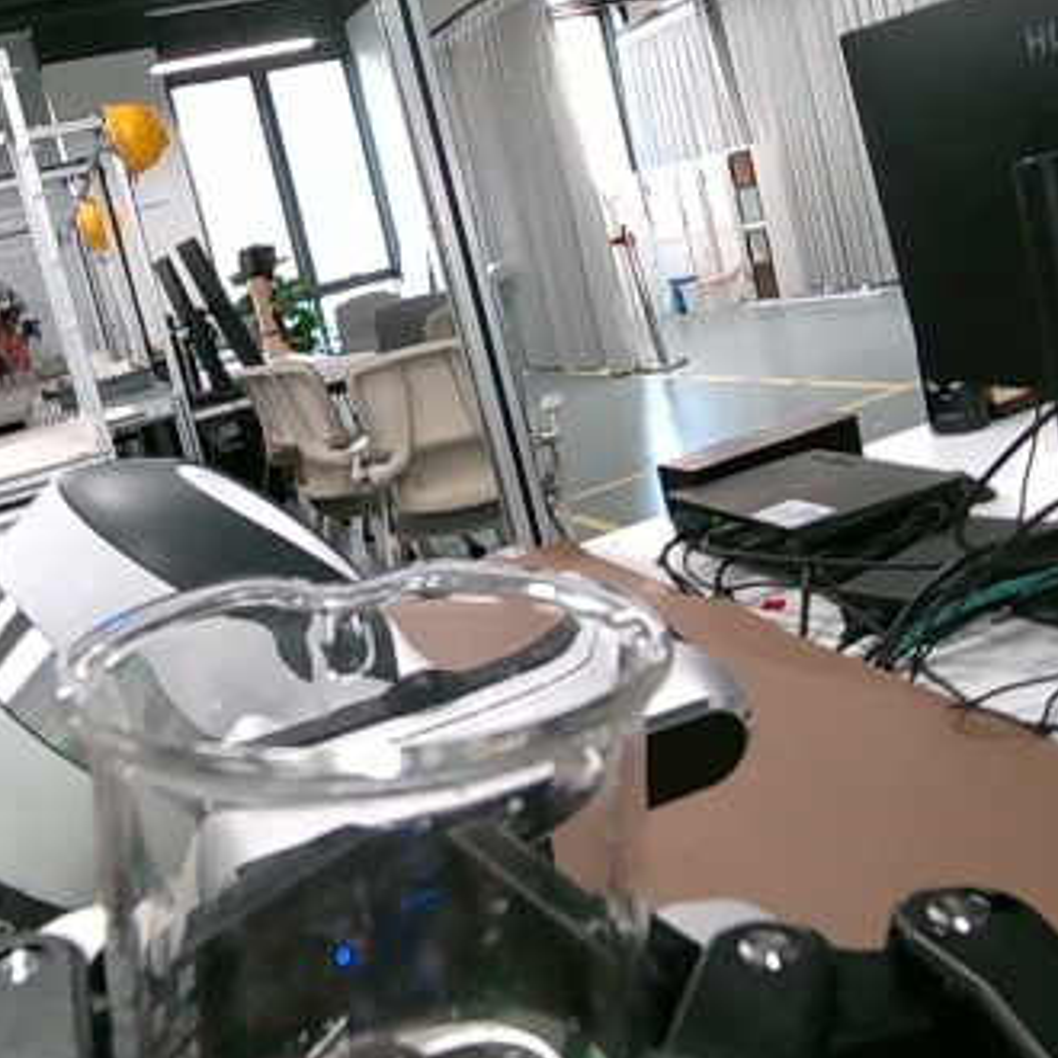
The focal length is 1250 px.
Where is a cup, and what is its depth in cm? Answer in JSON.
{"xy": [370, 790], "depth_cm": 9.6}
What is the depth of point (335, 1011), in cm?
9.7
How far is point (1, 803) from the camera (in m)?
0.226
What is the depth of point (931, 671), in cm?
86.0
